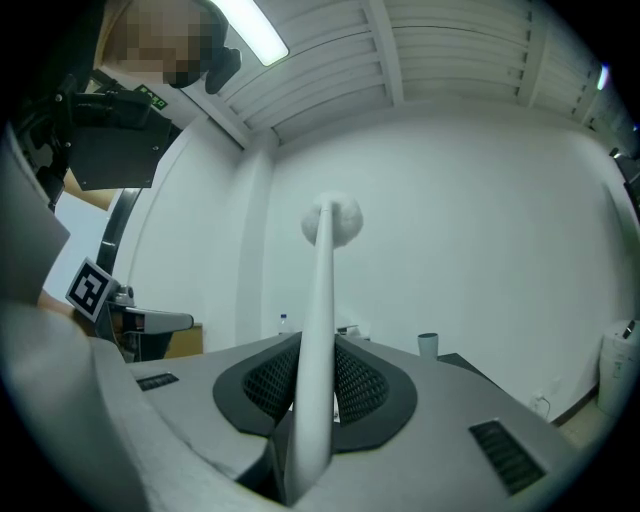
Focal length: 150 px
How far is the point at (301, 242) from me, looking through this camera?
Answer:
about 1058mm
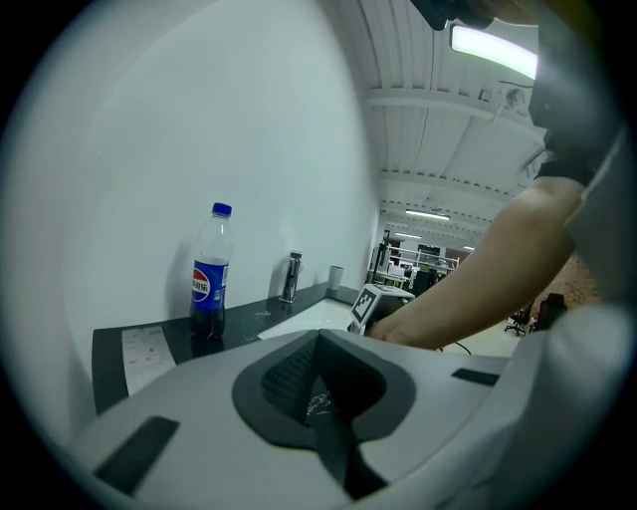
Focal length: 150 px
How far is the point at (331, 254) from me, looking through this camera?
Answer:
about 1182mm
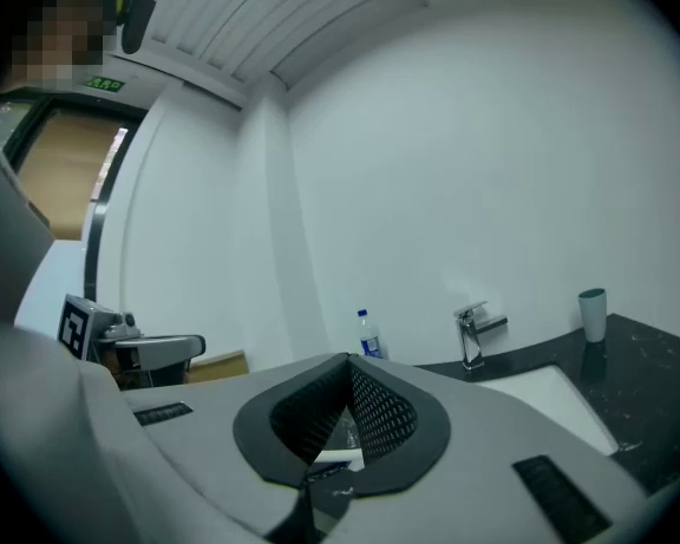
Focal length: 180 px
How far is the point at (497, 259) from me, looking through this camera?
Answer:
about 490mm
